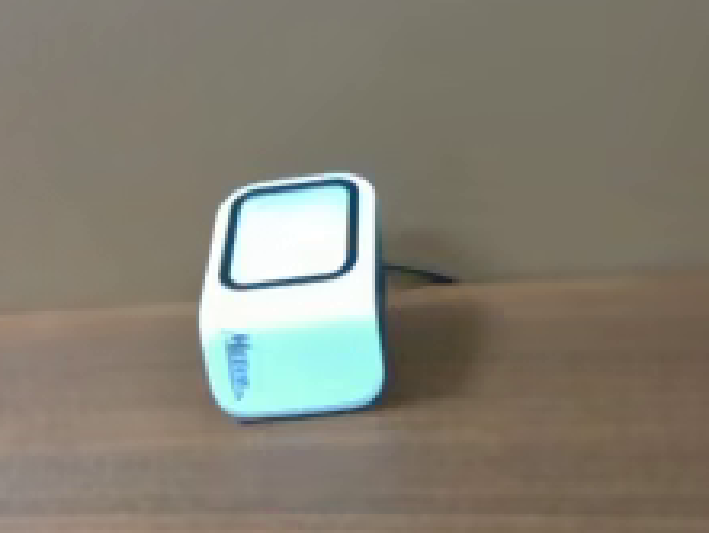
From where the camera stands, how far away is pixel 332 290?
510mm

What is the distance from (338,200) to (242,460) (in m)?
0.152

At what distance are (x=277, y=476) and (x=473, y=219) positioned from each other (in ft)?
0.723

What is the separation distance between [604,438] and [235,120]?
299 mm

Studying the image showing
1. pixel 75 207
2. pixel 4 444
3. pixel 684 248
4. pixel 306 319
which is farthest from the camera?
pixel 75 207

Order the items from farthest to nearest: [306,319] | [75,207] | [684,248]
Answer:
[75,207] → [684,248] → [306,319]

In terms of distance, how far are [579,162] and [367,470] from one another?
9.14 inches

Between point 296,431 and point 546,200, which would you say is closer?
point 296,431

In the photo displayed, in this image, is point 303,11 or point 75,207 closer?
point 303,11

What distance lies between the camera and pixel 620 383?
500mm

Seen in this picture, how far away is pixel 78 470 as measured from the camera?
515 millimetres

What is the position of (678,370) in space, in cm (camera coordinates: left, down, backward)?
(-15.8, 5.1, -50.0)

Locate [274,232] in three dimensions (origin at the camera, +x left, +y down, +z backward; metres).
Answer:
(0.042, -0.017, -0.551)

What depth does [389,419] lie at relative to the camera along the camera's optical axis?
20.01 inches

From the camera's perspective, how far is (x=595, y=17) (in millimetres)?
559

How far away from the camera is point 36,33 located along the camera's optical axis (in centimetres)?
63.5

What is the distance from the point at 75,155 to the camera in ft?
2.180

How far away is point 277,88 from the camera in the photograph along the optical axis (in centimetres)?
61.6

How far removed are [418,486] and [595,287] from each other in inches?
8.21

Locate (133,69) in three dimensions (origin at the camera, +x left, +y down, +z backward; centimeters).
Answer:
(13.1, -11.7, -63.2)

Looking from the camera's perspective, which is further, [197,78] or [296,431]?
[197,78]

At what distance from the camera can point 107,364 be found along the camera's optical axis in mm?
622

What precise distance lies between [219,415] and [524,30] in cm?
26.4
